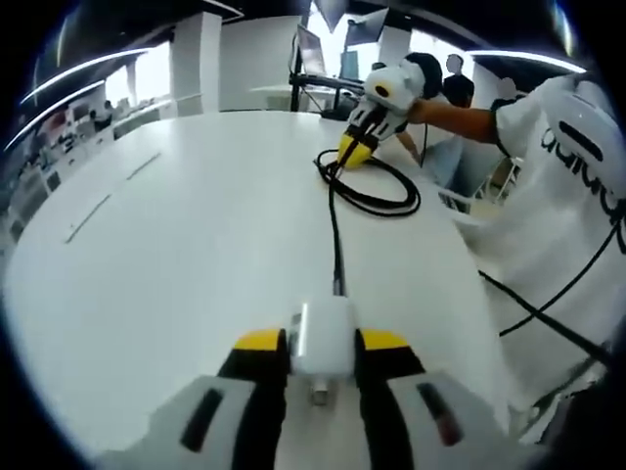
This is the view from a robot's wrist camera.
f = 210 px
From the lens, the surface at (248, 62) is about 324.2cm away.
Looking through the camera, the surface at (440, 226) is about 23.6cm away.
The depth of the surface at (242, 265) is 16.6cm.
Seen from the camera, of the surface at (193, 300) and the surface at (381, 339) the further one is the surface at (193, 300).
